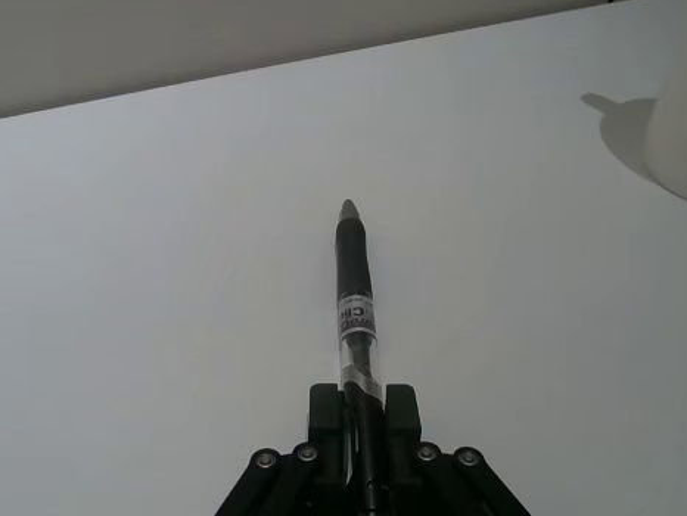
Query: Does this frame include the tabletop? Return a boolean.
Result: True
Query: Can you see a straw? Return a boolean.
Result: False
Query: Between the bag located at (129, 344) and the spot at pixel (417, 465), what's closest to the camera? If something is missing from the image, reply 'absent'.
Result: absent
